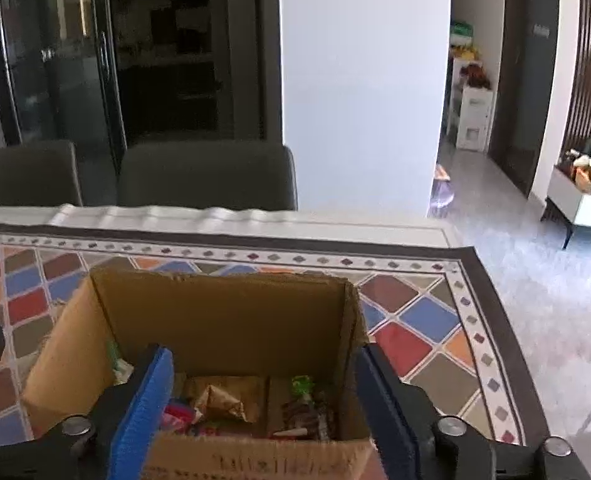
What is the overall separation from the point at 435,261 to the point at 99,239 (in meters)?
0.581

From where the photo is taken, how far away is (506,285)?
168.7cm

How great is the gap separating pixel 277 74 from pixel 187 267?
954 millimetres

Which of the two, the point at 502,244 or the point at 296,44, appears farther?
the point at 502,244

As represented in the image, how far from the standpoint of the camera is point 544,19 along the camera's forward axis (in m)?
2.061

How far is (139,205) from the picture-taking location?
753 millimetres

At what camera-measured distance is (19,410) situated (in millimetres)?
325

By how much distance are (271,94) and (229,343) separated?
1.156 m

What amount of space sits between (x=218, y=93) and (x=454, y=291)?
1.423 meters

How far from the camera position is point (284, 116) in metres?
1.364

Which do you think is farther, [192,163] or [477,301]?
[192,163]

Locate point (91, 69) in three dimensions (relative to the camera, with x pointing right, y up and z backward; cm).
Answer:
(-88.9, 76.5, -142.0)

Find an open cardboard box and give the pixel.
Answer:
(258, 473)

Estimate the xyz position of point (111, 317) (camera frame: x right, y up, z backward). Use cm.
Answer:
(-17.4, -7.4, -33.4)

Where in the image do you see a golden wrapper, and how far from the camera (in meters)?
(224, 401), 0.323 meters

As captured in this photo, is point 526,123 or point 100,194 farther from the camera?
point 526,123

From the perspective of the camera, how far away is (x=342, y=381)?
0.326 meters

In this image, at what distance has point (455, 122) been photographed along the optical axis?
3350mm

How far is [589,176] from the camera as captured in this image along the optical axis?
1.731 meters
